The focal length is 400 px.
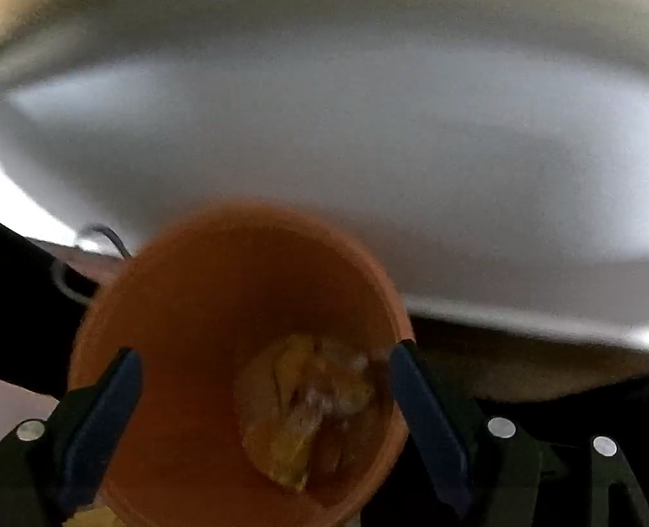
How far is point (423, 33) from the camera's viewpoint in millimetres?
126

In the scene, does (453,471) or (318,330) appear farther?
(318,330)

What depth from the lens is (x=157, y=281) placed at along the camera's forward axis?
0.286m

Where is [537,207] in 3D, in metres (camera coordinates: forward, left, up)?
(0.207, -0.127, 0.031)

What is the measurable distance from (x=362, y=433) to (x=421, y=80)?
1.064ft

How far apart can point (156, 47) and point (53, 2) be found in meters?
0.056

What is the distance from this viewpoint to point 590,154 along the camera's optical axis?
158mm

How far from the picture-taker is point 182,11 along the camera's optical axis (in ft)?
0.418

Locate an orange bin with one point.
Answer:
[211,318]

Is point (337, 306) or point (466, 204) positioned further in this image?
point (337, 306)

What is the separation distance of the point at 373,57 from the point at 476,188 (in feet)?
0.329

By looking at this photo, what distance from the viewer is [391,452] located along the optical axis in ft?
0.615

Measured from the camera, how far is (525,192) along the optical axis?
0.654 feet

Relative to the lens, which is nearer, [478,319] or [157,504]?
[157,504]

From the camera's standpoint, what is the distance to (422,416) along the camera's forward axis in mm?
92

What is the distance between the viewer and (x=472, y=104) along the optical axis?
0.156 m

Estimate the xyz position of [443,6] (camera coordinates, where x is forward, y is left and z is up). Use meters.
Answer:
(0.110, -0.044, 0.085)

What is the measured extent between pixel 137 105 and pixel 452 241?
0.221 m
